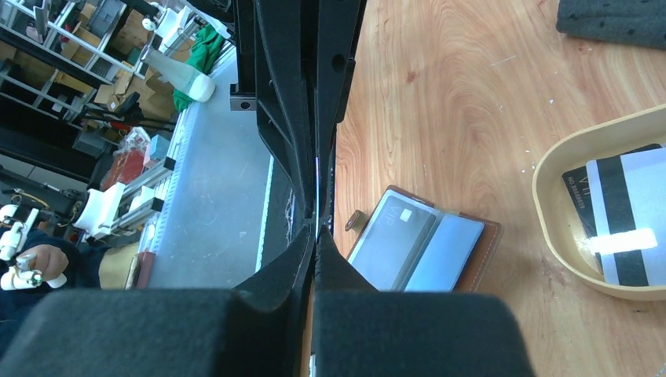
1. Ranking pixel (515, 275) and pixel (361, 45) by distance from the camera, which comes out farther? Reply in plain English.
The farther one is pixel (361, 45).
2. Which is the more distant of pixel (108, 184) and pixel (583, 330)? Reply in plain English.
It's pixel (108, 184).
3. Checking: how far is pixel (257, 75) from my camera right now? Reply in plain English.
It's 191 mm away.
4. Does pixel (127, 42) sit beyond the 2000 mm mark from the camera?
Yes
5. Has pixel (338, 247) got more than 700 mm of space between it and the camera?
No
